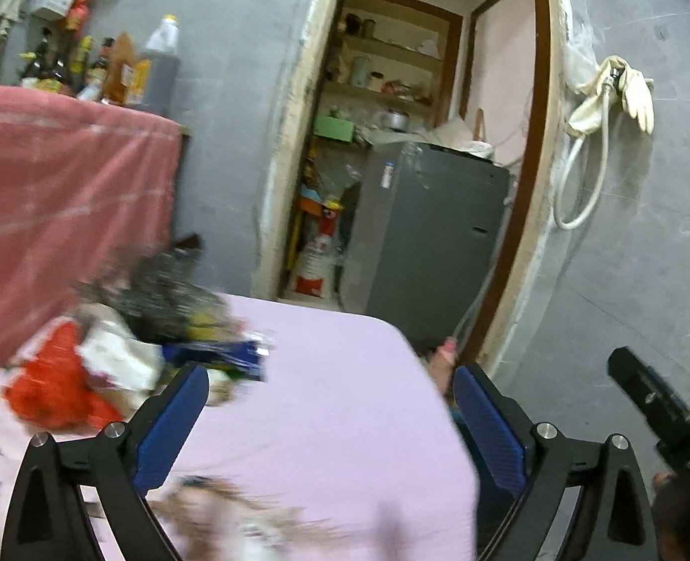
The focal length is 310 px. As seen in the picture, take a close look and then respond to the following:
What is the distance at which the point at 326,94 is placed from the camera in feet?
5.341

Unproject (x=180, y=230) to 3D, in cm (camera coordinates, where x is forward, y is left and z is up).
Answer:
(63.2, 38.0, 11.7)

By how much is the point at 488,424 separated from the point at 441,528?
0.491ft

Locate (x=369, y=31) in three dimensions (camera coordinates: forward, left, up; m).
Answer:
(1.492, -0.188, 1.606)

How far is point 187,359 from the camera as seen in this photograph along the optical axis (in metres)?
0.227

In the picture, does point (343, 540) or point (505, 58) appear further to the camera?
point (505, 58)

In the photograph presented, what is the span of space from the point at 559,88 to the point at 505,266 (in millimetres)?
582

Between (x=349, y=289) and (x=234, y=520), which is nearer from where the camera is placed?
(x=234, y=520)

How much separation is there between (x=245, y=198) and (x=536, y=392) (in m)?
0.961

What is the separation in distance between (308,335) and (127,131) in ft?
1.284

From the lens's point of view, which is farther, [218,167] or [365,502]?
[218,167]

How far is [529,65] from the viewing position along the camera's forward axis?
89.6 cm

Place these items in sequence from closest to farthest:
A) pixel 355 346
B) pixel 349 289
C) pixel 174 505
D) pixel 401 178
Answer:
pixel 174 505 → pixel 355 346 → pixel 401 178 → pixel 349 289

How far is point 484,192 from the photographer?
1.058 m

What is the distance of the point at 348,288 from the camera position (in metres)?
1.403

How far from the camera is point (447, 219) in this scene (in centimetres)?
107.2

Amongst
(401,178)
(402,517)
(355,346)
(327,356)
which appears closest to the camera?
(402,517)

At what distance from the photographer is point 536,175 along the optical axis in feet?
2.360

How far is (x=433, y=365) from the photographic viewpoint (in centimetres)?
103.5

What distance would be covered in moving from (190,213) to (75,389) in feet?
1.877

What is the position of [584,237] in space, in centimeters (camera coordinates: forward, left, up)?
(66.2, -67.8, 11.8)

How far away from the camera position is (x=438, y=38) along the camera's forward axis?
1.557 m

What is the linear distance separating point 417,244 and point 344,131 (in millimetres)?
919
